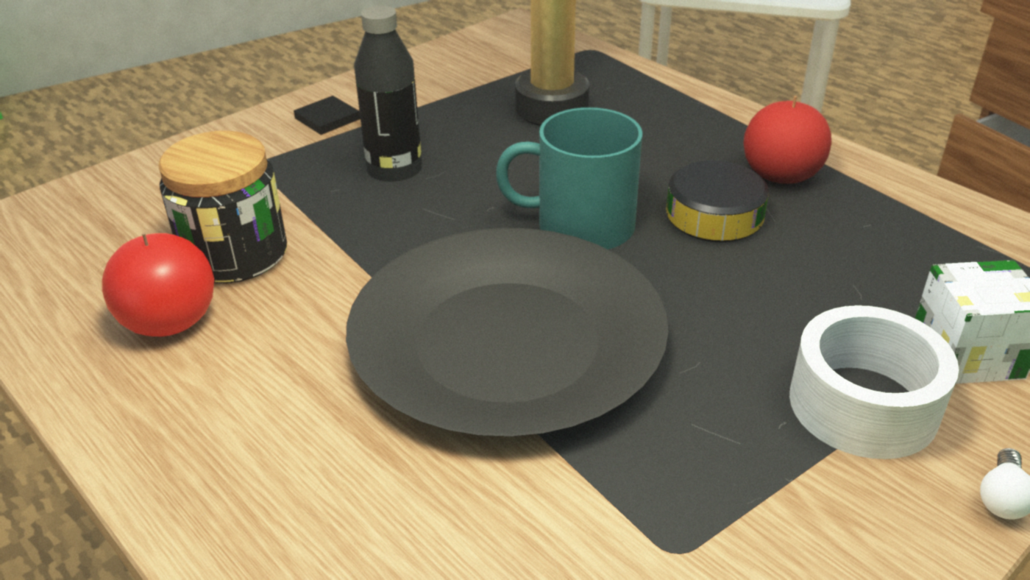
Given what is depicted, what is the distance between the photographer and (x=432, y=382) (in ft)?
2.24

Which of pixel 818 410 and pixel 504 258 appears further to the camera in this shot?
pixel 504 258

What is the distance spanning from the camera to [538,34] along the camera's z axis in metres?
0.94

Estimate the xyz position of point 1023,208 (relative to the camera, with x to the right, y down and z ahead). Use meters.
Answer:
(0.795, -0.127, 1.510)

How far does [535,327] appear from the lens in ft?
2.39

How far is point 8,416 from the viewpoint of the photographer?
5.616ft

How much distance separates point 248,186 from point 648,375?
339 mm

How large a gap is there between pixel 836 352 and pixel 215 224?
1.551ft

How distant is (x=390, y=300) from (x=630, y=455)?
22.6 centimetres

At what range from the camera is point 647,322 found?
0.71 m

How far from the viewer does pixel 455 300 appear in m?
0.76

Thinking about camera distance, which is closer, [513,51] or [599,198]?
[599,198]

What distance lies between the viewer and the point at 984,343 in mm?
659

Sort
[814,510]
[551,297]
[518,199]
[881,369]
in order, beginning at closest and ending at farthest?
[814,510] < [881,369] < [551,297] < [518,199]

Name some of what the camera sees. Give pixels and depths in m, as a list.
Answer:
- plate (507, 332): 0.726 m
- bottle (387, 98): 0.853 m

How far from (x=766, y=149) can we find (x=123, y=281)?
1.781 ft

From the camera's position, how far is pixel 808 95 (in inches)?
97.54

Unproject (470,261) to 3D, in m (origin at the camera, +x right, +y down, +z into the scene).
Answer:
(-0.036, -0.023, 0.783)
